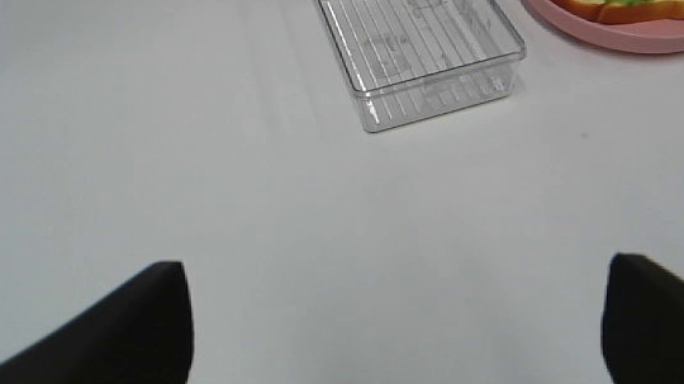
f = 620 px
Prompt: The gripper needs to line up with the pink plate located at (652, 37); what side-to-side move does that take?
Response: That's 8.1 inches right.

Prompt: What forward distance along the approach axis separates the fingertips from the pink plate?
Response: Approximately 15.1 inches.

